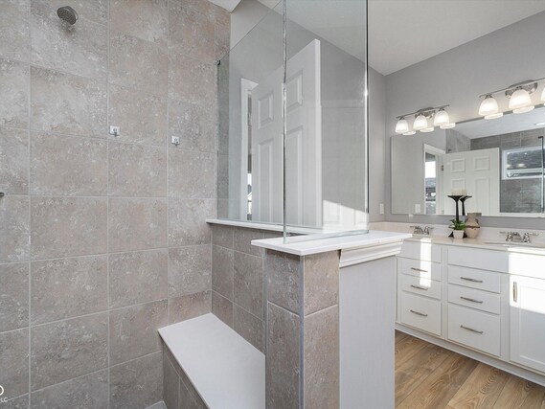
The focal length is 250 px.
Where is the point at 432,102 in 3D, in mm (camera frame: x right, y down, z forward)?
(1707, -1081, 2637)

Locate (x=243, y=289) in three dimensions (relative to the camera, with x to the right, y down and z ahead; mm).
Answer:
(-169, 506, 1478)

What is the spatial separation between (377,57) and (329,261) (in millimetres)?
2839

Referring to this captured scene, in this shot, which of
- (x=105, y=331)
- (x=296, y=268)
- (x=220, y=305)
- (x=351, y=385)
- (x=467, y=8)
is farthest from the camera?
(x=467, y=8)

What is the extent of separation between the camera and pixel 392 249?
37.8 inches

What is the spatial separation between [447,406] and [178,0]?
3048 mm

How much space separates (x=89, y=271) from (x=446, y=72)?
11.3ft

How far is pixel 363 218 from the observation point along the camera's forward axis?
3.47 ft

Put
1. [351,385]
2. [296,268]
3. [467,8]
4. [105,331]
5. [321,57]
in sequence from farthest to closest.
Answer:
[467,8]
[105,331]
[321,57]
[351,385]
[296,268]

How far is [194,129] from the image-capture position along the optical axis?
1.71 metres

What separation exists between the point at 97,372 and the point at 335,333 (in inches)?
53.9

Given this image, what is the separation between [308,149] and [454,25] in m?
2.28

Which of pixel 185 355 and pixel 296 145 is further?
pixel 185 355

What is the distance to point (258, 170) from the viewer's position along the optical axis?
161 cm

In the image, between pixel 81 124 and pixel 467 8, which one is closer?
pixel 81 124

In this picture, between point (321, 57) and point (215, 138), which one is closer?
point (321, 57)

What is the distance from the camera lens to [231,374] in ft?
3.85

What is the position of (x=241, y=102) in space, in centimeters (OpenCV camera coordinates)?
(-21, -72, 175)

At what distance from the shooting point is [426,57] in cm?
264

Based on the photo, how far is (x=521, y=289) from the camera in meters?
1.70

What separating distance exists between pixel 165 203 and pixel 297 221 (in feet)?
3.09

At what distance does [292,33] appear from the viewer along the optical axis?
3.39 ft

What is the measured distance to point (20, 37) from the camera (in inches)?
46.3
